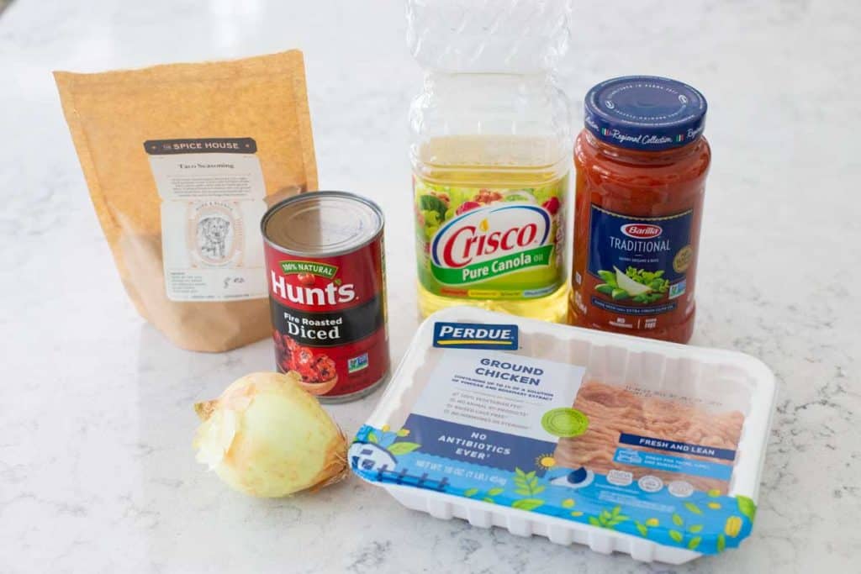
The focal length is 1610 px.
- spatial distance the ground chicken package at pixel (x=573, y=434) to the metal food can at pixel (x=329, y=292): 6.5 inches.
- camera depth of the brown paper bag: 40.0 inches.
- viewer distance to the glass pasta sauce jar: 37.6 inches.
- depth to the blue packaging film: 35.5 inches.
